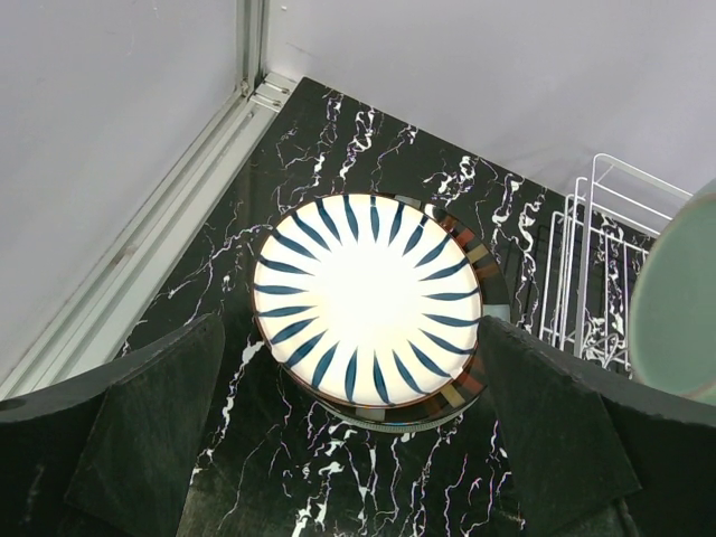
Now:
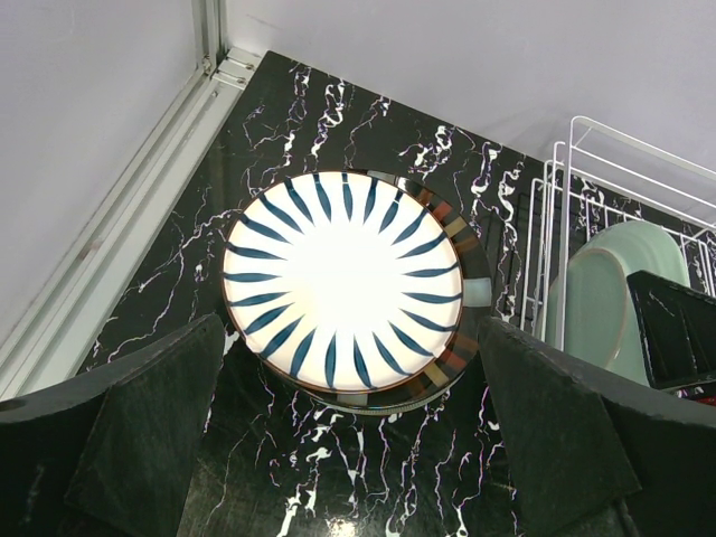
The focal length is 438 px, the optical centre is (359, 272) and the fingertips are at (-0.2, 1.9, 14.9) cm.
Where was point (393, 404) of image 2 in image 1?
[408, 422]
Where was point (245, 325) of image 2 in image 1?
[272, 335]
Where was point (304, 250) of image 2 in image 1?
[331, 267]
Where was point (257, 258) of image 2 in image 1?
[286, 272]
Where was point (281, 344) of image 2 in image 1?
[304, 355]
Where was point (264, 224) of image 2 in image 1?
[294, 240]
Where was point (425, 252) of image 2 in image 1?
[447, 276]
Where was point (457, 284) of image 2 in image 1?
[476, 309]
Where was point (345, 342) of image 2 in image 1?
[365, 358]
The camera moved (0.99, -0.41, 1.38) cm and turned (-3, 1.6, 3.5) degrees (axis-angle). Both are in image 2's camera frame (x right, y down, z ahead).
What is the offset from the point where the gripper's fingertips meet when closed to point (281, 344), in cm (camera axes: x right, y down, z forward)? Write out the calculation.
Same point in image 1: (304, 355)
Lens distortion: small
Without the rotation = (304, 355) rotated by (3, -1.6, -3.5) degrees = (297, 335)
Disparity in x = 297 - 281 = 16 px
Pixels from centre = 297 - 359 = -62 px
Depth = (focal length * move right - pixels from centre * move ahead) / disparity = (438 * 0.99 - (-62) * 1.38) / 16 = (433.62 - (-85.56)) / 16 = 519.18 / 16 = 32.4 cm
Right of the camera = (x - centre x) * depth / focal length = (281 - 359) * 32.4 / 438 = -5.8 cm
Down from the camera = (y - centre y) * depth / focal length = (344 - 272) * 32.4 / 438 = 5.3 cm
From the fingertips = (right, down, depth) - fingertips = (-5.8, 5.3, 32.4) - (-0.2, 1.9, 14.9) = (-5.6, 3.4, 17.5) cm
Between the fingers? no
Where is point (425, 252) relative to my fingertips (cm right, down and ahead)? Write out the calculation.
Same point in image 1: (447, 276)
Lens distortion: small
Without the rotation = (447, 276) rotated by (3, -1.6, -3.5) degrees = (434, 248)
Disparity in x = 434 - 425 = 9 px, too small to triangulate
Estimated depth ~ 39.5 cm
Right of the camera = (x - centre x) * depth / focal length = (425 - 359) * 39.5 / 438 = 6.0 cm
Down from the camera = (y - centre y) * depth / focal length = (252 - 272) * 39.5 / 438 = -1.8 cm
From the fingertips = (right, down, depth) - fingertips = (6.0, -1.8, 39.5) - (-0.2, 1.9, 14.9) = (6.2, -3.7, 24.6) cm
Between the fingers? no
